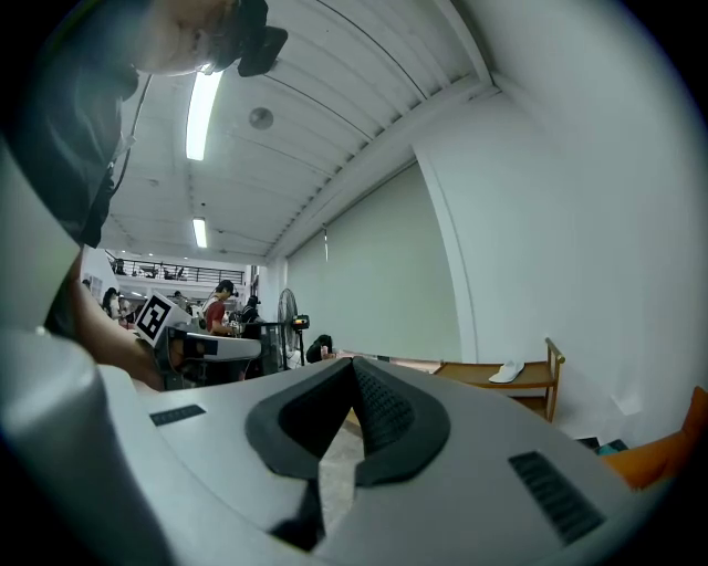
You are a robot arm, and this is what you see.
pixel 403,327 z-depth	1.5m
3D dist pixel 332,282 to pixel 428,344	1.4m
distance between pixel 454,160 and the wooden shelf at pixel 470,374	1.5m
